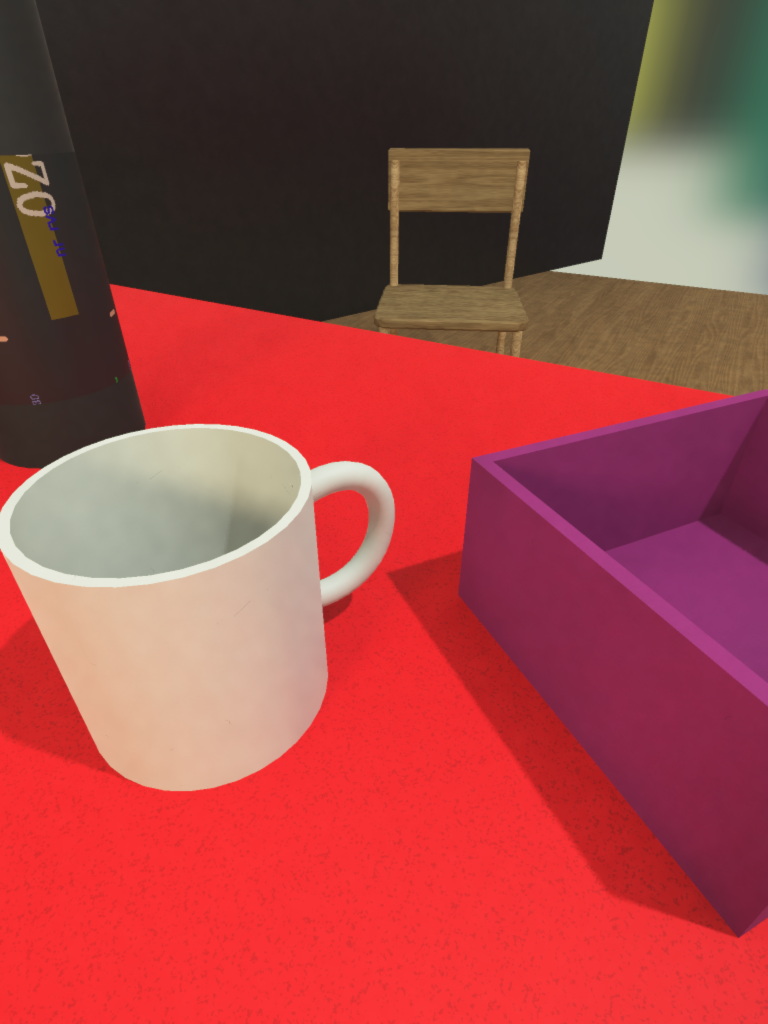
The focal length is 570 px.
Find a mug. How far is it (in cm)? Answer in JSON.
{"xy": [200, 632], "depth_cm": 13.8}
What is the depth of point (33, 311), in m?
0.287
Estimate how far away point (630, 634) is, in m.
0.151
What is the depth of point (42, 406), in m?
0.312
